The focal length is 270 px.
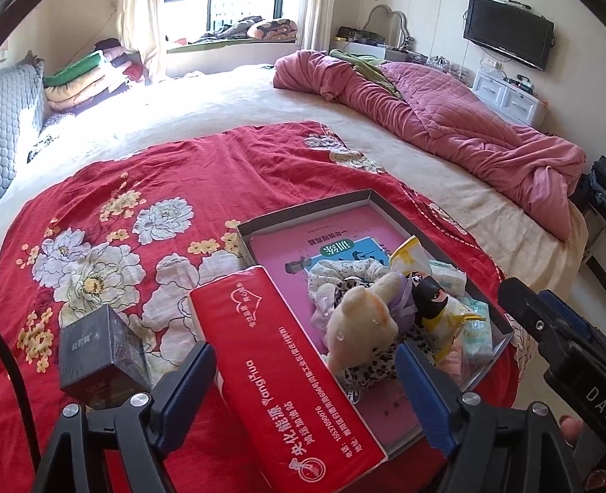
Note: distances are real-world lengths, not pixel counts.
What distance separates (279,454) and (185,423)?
8.0 cm

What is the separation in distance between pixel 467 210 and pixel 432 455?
45.3 cm

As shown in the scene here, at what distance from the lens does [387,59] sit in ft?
6.714

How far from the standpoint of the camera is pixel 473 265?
13.77 inches

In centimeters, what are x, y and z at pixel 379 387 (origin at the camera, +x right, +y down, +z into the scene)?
(7.3, 13.4, 22.4)

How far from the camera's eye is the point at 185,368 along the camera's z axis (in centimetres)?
8.8

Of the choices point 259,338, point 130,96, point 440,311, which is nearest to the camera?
point 259,338

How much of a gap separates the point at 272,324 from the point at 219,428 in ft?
0.398

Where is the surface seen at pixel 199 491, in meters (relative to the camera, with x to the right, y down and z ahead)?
(-0.092, 0.206, 0.144)

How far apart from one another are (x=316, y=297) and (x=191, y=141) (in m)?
0.505

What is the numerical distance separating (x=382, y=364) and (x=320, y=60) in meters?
1.107

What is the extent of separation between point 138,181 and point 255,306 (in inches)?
17.25

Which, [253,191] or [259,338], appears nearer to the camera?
[259,338]

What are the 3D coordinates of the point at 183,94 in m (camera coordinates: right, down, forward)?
(-0.543, -0.709, 0.999)

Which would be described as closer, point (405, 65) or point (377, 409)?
point (377, 409)

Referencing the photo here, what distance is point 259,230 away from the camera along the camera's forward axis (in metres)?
0.351

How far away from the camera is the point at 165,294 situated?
0.284 metres

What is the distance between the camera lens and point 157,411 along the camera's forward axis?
0.063 meters

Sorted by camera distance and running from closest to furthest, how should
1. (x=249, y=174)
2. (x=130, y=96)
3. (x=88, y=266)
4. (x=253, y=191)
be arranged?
(x=88, y=266) → (x=253, y=191) → (x=249, y=174) → (x=130, y=96)

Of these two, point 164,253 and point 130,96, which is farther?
point 130,96

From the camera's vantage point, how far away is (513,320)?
0.280m

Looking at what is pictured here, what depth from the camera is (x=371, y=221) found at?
0.400m

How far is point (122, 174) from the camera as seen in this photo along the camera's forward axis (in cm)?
45.1
